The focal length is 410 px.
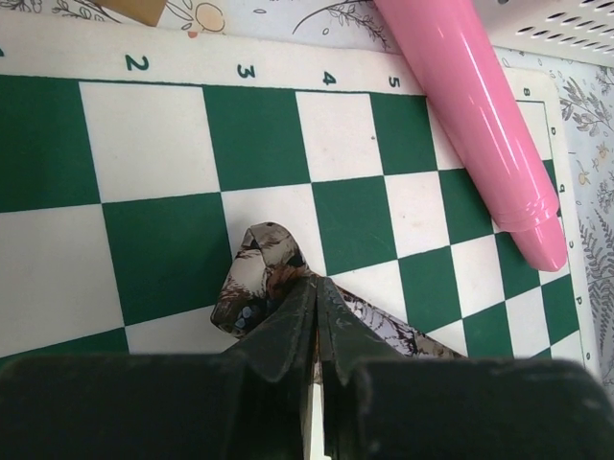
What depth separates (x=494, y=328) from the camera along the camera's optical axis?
21.4 centimetres

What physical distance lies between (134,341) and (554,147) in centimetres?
26.7

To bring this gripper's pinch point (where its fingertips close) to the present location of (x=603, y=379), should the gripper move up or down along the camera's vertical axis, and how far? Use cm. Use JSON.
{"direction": "down", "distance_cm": 8.3}

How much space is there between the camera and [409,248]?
0.186 meters

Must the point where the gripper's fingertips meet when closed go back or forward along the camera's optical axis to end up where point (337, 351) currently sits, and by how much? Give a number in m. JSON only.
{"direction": "back", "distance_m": 0.069}

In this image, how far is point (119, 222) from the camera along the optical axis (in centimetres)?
12.6

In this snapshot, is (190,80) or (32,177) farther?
(190,80)

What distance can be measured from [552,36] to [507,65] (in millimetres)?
26

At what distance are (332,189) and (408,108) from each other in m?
0.061

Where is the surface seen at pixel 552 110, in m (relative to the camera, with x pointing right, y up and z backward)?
(0.160, 0.078, -0.262)

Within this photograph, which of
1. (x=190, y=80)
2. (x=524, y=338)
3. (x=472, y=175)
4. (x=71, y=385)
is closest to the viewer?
(x=71, y=385)

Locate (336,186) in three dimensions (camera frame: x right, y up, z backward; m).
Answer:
(0.012, 0.018, -0.168)

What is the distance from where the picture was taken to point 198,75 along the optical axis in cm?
14.2

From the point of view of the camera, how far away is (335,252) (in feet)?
0.542

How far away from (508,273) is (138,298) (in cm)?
19.0

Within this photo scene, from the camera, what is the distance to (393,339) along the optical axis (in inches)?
6.43

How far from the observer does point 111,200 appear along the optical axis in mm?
125

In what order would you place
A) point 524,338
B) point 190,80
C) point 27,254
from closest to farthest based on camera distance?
point 27,254 → point 190,80 → point 524,338

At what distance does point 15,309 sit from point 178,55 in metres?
0.091

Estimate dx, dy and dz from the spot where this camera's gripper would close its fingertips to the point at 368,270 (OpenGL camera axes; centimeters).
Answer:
(2.3, 0.3, -2.4)

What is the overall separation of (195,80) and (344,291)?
3.74 inches

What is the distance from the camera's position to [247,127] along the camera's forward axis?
150 mm

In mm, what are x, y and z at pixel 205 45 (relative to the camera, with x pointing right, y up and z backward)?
(-35, 64, -144)

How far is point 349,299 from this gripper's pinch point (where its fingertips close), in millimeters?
22

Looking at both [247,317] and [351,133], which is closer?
[247,317]

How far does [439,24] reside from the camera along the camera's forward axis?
0.166 meters
